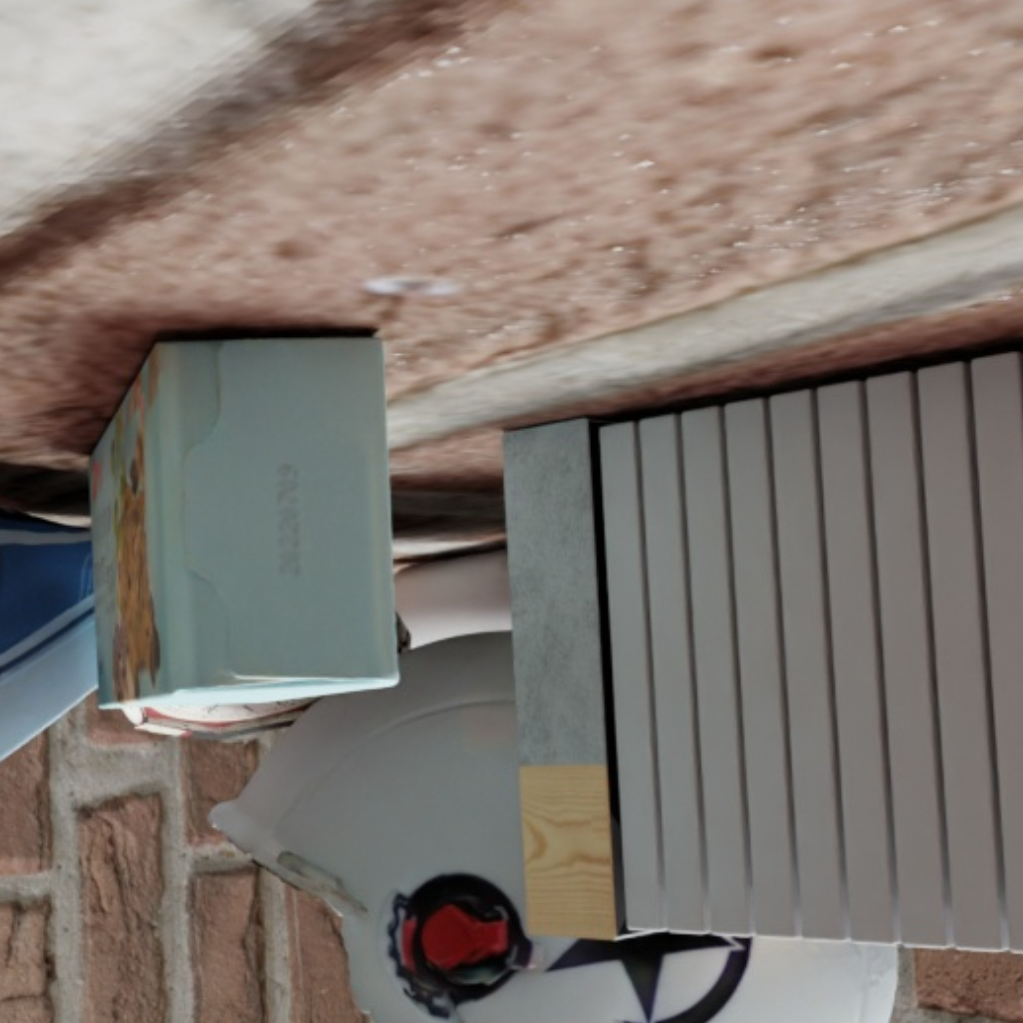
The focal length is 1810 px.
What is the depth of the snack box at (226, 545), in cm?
45.2
